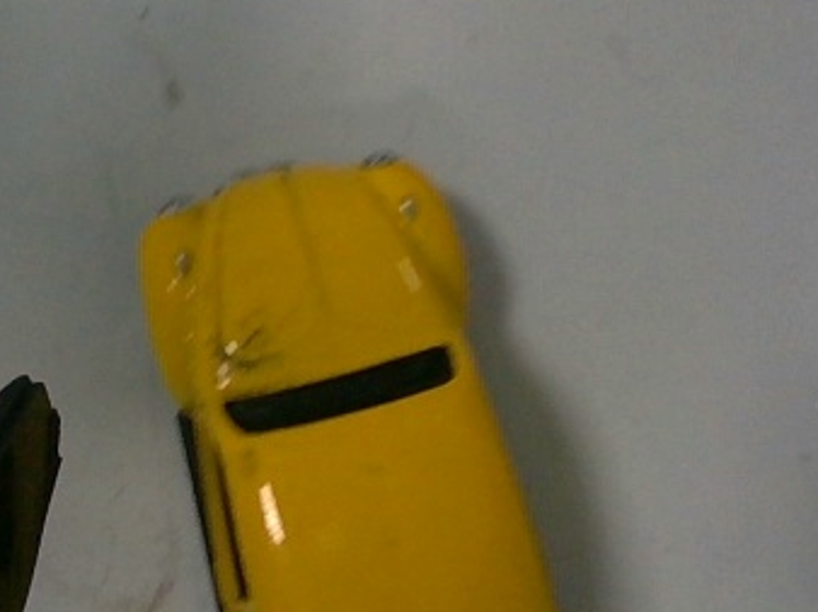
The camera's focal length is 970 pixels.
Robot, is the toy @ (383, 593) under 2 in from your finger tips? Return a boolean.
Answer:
true
